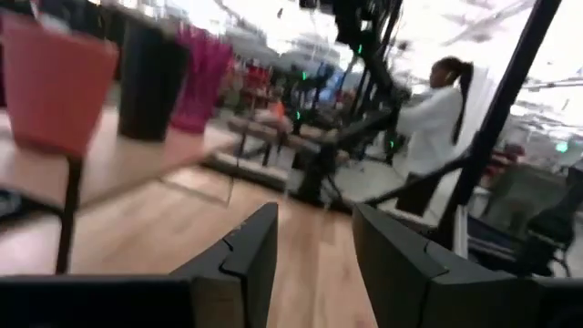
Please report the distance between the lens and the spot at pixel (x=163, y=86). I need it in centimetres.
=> 34.5 centimetres.
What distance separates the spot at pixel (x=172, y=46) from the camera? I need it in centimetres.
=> 33.3 centimetres.
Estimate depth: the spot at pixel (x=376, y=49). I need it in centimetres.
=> 68.6 centimetres.
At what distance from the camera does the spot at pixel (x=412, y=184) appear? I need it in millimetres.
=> 728 millimetres.
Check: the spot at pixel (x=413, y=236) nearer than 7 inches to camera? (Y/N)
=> Y.
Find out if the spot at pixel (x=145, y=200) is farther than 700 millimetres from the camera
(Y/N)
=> N.
